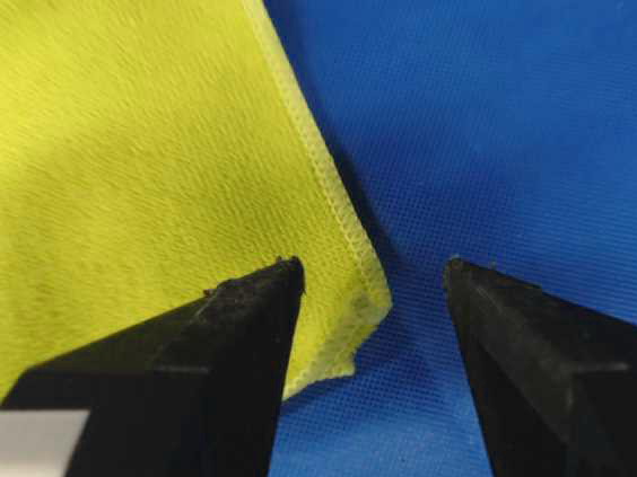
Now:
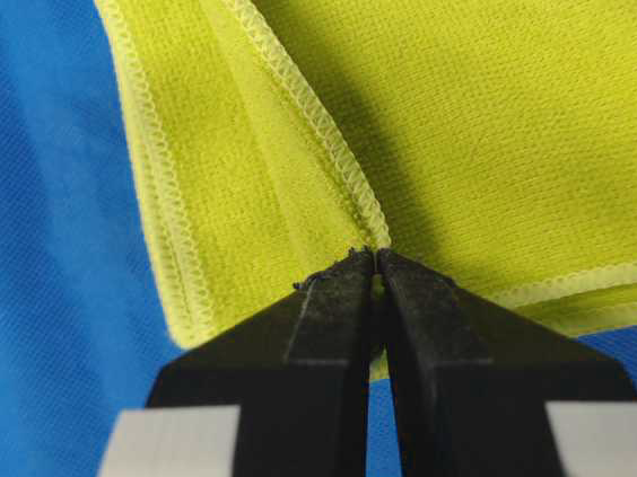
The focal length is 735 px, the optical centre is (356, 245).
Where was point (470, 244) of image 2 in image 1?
out of view
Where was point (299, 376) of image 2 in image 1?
on the gripper
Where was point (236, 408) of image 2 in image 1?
on the gripper
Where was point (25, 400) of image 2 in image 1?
out of view
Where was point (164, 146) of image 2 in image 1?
out of view
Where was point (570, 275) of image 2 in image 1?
out of view
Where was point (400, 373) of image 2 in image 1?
on the gripper
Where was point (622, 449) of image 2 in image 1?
on the gripper
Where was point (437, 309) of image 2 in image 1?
on the gripper
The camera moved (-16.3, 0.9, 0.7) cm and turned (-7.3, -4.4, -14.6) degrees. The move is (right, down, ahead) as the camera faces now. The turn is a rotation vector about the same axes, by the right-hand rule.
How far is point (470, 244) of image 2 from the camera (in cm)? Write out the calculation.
Same point in image 1: out of view, so can't triangulate
Depth by eye ≈ 17.4 cm
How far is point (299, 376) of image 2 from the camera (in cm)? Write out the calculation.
Same point in image 1: it moves with the camera, so can't triangulate
Depth by eye ≈ 8.6 cm
